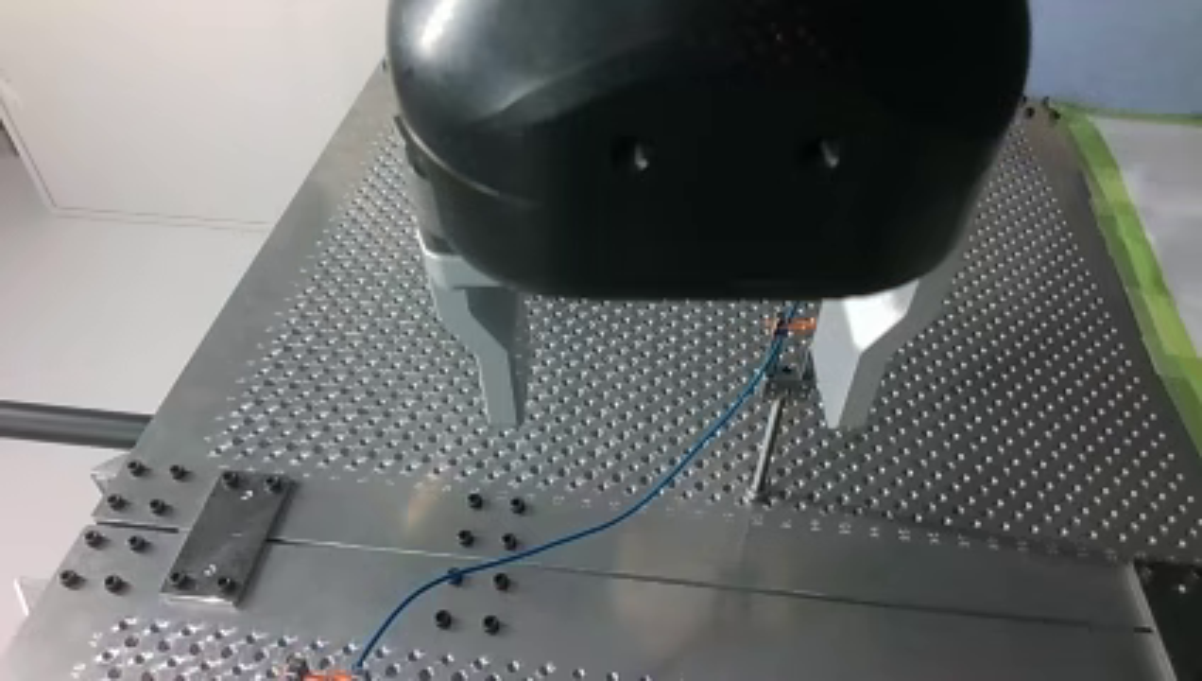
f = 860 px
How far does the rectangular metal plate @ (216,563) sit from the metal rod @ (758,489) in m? 0.364 meters
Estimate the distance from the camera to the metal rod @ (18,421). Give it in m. Roughly 0.682 meters from the viewpoint.
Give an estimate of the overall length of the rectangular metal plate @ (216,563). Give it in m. close to 0.094 meters
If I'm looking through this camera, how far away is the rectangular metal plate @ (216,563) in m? Depth: 0.557 meters.
